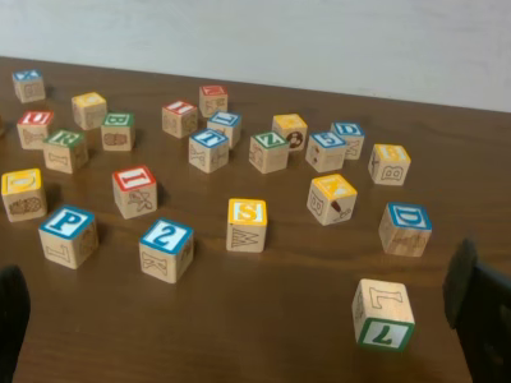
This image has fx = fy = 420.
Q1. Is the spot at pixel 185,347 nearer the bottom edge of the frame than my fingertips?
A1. Yes

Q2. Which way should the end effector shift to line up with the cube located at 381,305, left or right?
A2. Right

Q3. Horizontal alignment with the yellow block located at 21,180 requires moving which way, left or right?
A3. Left

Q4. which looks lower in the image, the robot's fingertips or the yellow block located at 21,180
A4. The robot's fingertips

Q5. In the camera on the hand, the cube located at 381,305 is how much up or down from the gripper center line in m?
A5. Down: 0.125 m

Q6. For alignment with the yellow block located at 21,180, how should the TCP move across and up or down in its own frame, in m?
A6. Left: 0.177 m / down: 0.092 m

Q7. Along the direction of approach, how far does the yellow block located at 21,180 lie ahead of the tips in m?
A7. 0.226 m

